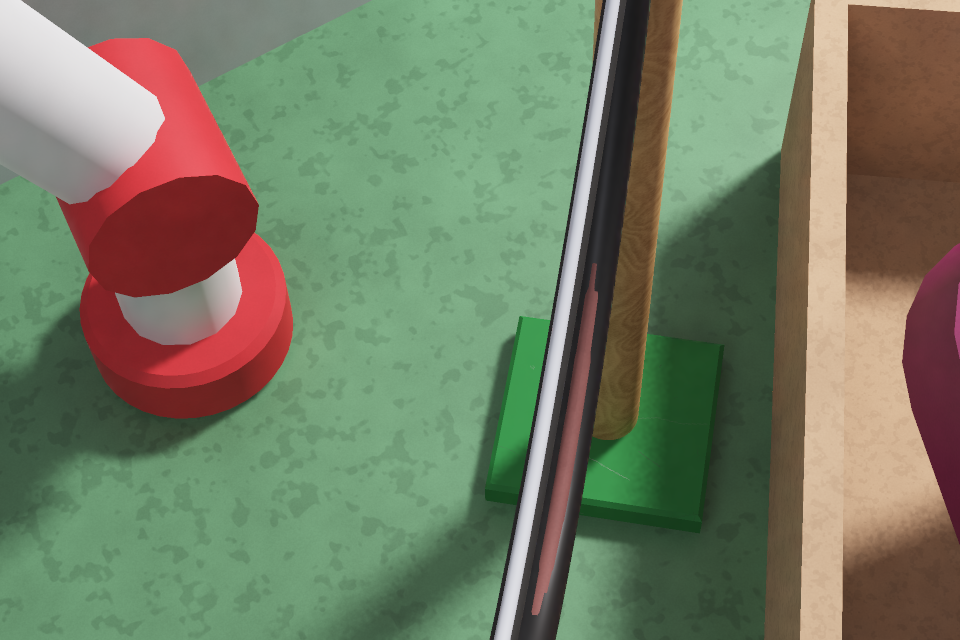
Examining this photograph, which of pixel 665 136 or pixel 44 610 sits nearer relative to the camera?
pixel 665 136

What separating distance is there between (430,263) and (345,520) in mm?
136

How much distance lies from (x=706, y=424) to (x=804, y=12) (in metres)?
0.255

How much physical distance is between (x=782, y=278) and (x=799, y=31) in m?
0.170

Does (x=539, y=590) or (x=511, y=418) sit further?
(x=511, y=418)

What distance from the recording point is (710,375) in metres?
0.758

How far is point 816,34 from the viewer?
72.2 centimetres

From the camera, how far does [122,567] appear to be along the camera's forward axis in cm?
73.4

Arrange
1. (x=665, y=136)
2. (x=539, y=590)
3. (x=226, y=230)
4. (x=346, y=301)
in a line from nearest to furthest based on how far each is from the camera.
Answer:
(x=539, y=590) < (x=665, y=136) < (x=226, y=230) < (x=346, y=301)

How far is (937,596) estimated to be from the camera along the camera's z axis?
0.714m

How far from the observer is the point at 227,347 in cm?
74.9

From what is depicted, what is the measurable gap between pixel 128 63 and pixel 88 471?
0.623 feet

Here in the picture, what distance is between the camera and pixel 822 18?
0.727 m

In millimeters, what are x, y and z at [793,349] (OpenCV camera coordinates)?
(125, 12, 693)

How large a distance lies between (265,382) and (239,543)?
0.249 ft

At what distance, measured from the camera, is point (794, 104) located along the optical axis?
31.00 inches

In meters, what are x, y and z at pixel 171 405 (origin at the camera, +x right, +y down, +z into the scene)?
(-0.134, 0.037, 0.756)

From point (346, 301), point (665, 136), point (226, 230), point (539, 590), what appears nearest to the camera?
point (539, 590)

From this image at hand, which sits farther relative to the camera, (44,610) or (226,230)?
(44,610)

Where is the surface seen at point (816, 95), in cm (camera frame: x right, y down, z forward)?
(13.7, -9.1, 70.5)

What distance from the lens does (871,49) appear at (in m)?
0.752

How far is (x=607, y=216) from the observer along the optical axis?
495 mm

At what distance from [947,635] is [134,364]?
0.357m
